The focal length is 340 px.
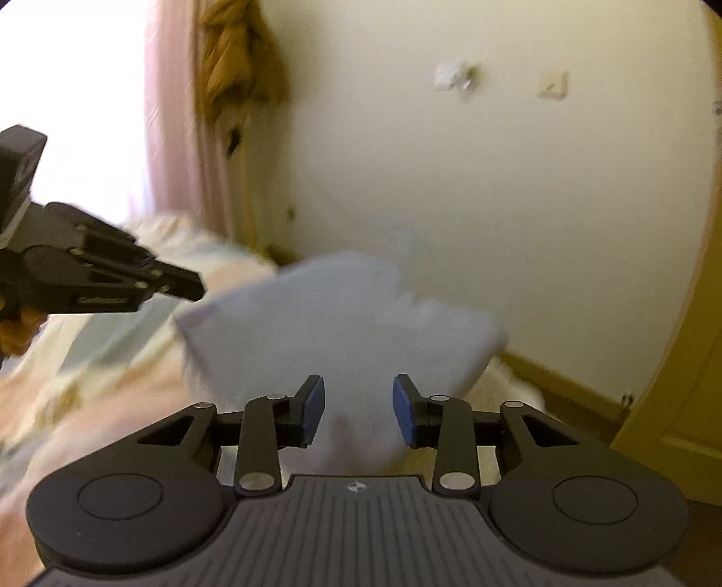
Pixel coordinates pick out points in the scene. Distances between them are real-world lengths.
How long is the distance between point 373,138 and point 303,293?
126.5 centimetres

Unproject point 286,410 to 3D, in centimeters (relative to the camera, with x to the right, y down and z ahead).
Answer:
(-2.2, 3.1, 9.7)

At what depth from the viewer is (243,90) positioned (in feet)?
4.532

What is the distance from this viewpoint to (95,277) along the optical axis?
0.427 ft

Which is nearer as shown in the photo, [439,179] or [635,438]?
[635,438]

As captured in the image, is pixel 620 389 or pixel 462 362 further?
pixel 620 389

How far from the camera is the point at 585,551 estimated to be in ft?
0.109

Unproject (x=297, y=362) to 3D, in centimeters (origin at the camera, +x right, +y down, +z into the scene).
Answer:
(-3.6, 3.2, 19.5)

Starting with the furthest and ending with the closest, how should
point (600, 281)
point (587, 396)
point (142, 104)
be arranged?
point (142, 104) > point (587, 396) > point (600, 281)

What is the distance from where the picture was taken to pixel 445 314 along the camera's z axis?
242 mm

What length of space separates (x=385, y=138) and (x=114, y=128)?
136.9cm

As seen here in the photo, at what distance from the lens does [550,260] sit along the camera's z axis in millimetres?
1003

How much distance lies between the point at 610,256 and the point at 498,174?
46.6cm

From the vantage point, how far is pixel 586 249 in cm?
89.4

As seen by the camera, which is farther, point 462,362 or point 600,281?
point 600,281

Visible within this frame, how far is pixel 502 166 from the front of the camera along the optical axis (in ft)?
3.263

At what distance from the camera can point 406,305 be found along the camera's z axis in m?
0.260

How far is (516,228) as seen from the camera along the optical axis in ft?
3.455

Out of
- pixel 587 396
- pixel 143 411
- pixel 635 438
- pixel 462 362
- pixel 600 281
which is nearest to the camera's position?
pixel 462 362

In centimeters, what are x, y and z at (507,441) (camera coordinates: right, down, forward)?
(3.8, 3.4, 7.6)

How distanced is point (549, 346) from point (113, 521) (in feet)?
4.323

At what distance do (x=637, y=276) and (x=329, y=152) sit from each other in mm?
1417

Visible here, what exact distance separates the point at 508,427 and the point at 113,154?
1930mm
